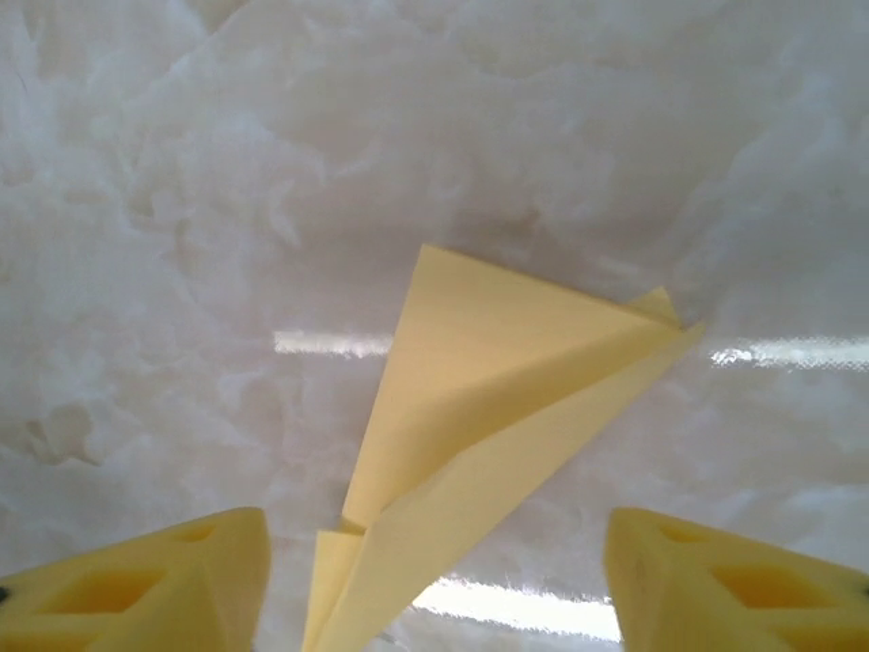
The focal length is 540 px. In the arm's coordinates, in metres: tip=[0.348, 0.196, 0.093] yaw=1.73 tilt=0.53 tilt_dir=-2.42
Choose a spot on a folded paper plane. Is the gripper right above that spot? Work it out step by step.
Folded paper plane: at (475, 394)
Where the gripper would land: (511, 438)
Error right in the image ~ -0.012 m
Error up in the image ~ 0.014 m
Image right, in the arm's axes = (cos(yaw), sin(yaw)) = (cos(1.73), sin(1.73)) = (-0.159, 0.987)
Image up, in the arm's axes = (-sin(yaw), cos(yaw)) = (-0.987, -0.159)
Move = error right * image right + error up * image up = -0.012 * (-0.159, 0.987) + 0.014 * (-0.987, -0.159) = (-0.012, -0.014) m
Target = tip + move = (0.348, 0.196) + (-0.012, -0.014) = (0.336, 0.182) m
Length of the move = sqrt((-0.012)**2 + (-0.014)**2) = 0.018 m
Lined up (within 0.02 m)? 0.018 < 0.02, so yes
